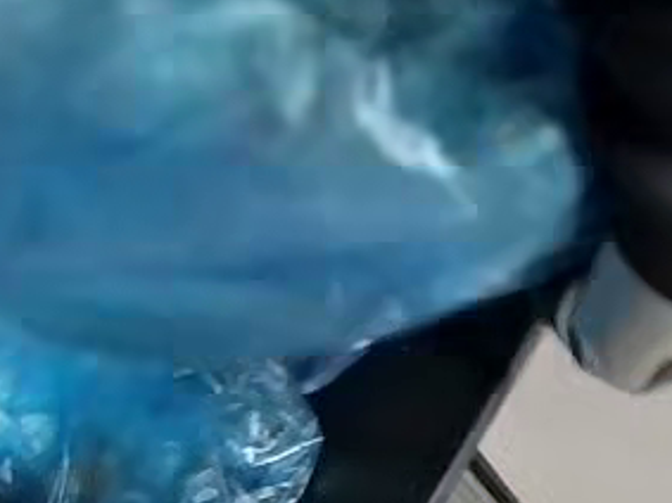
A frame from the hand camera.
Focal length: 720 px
**Question:** How far away from the viewer does the spot at pixel (504, 10) sit? Give it in centimeters. A rough figure will do. Answer in JSON.
**Answer:** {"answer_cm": 10}

**Question:** What's the distance from my viewpoint to the spot at pixel (336, 13)? Give it in centimeters. A rough figure will do. Answer in JSON.
**Answer:** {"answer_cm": 11}

**Question:** Nearer to camera: the spot at pixel (252, 107), or the spot at pixel (573, 62)? Answer in JSON.
**Answer:** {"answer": "spot at pixel (573, 62)"}

**Question:** Compare the spot at pixel (580, 326) with the spot at pixel (229, 119): which one is closer to the camera? Answer in JSON.
**Answer:** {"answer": "spot at pixel (580, 326)"}

**Question:** Determine the distance from the spot at pixel (229, 119) to the spot at pixel (504, 10). Give it in centimeters. A rough figure will do. Answer in JSON.
**Answer:** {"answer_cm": 5}

**Question:** So how far away from us is the spot at pixel (381, 131) in this picture? Give it in centimeters. A rough figure will do. Answer in JSON.
**Answer:** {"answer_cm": 12}

